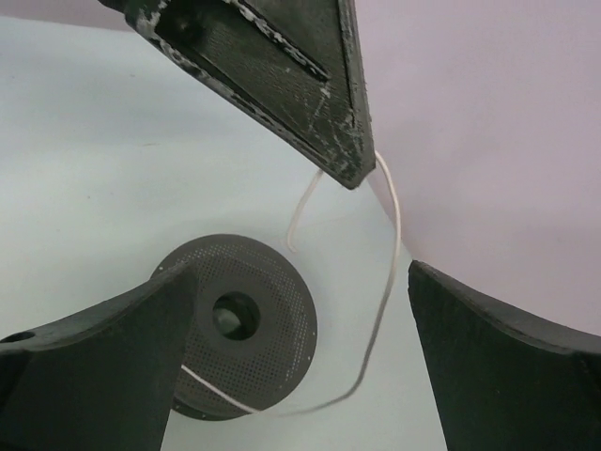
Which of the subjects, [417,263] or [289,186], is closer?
[417,263]

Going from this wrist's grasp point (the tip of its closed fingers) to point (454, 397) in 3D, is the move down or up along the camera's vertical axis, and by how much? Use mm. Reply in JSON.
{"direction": "down", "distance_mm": 32}

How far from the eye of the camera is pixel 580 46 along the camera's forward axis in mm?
438

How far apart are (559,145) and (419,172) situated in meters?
0.216

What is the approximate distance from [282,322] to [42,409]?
14.56 inches

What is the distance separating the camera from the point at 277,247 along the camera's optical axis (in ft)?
1.826

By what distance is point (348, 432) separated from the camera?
46.4cm

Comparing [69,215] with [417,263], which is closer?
[417,263]

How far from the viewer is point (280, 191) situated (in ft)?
2.017

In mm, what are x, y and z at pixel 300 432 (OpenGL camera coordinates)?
(-5, -245, -437)

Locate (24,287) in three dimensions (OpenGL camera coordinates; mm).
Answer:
(-296, -63, -384)

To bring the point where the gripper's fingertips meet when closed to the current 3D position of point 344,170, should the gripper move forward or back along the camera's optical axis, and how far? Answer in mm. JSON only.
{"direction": "back", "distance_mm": 25}

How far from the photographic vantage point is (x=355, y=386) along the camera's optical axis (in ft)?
1.633

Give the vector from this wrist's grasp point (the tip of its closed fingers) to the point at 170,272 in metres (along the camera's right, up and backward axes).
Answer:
(-0.046, 0.001, 0.021)

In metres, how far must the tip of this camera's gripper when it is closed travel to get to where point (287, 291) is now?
0.305

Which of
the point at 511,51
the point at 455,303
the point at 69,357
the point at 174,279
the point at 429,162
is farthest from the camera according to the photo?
the point at 429,162

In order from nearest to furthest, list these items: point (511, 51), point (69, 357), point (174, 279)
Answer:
point (69, 357), point (174, 279), point (511, 51)

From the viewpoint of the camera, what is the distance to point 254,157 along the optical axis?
24.63 inches

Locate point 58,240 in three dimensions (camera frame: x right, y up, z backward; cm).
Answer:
(-28.5, -1.4, -42.2)

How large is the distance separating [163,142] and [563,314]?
633mm

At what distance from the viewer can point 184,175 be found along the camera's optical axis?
54.4 cm

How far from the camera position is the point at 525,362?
7.1 centimetres

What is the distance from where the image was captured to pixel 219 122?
630 millimetres

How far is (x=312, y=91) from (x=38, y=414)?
0.105 metres

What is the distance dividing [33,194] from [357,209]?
1.601 ft

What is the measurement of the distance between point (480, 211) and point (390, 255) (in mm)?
166
